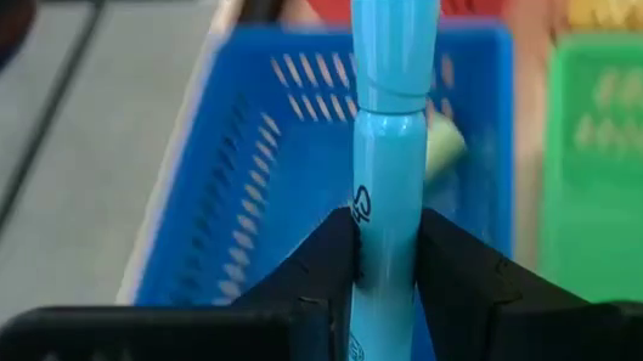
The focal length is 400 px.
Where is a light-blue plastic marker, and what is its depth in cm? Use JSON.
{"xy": [394, 15], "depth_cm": 7.3}
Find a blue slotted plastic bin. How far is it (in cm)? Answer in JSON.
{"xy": [263, 175], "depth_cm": 18.3}
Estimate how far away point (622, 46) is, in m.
0.118
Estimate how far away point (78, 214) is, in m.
1.195
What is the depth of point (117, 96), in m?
1.345
